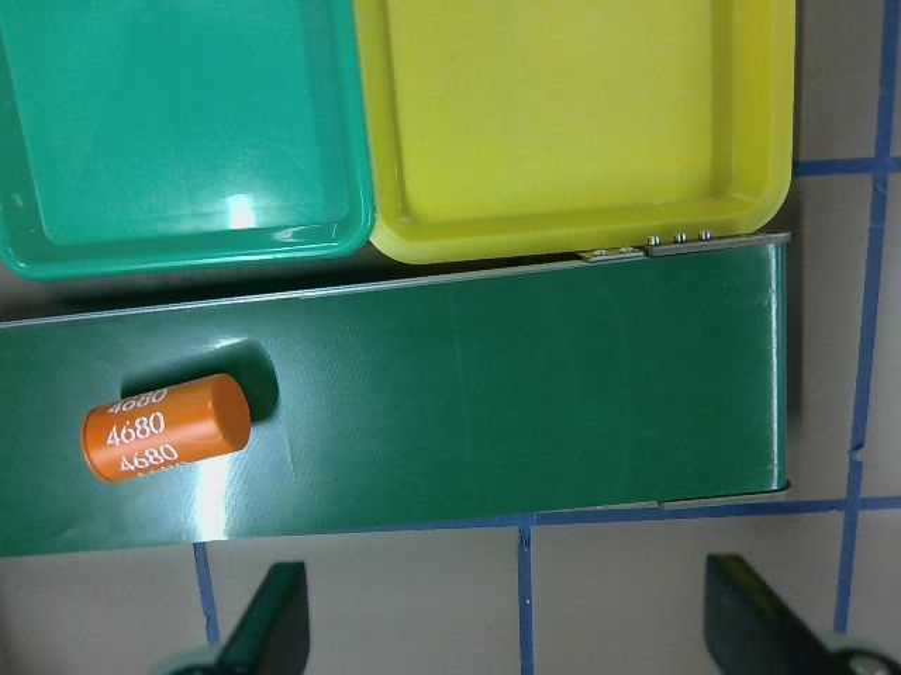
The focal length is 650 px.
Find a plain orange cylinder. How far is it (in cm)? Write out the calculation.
Location: (194, 421)
Opposite edges: (84, 449), (249, 406)
Apparent size = √((249 − 84)² + (449 − 406)²) = 171 px
Real size ≈ 9.4 cm
Depth = focal length × real size ÷ apparent size = 650 × 9.4 ÷ 171 = 35.7 cm
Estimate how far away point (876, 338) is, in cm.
44.4
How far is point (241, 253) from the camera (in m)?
0.415
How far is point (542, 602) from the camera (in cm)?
49.3
